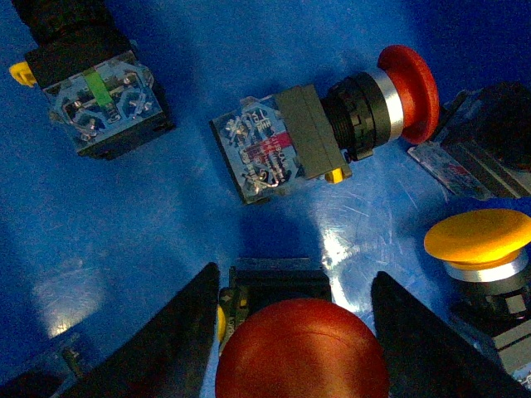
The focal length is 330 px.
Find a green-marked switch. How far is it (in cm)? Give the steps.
Position in the image: (99, 100)
Edge pixels: (88, 70), (107, 106)
Size in the image = √((107 − 88)² + (106 − 70)²) = 41 px
True size ≈ 1.3 cm
Depth = focal length × true size / size in the image = 330 × 1.3 / 41 = 10.5 cm
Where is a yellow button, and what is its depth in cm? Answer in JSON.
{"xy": [480, 240], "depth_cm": 11.7}
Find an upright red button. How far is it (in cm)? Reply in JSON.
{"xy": [303, 351], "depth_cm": 6.6}
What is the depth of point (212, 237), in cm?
13.7
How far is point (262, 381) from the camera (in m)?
0.065
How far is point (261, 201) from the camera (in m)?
0.121
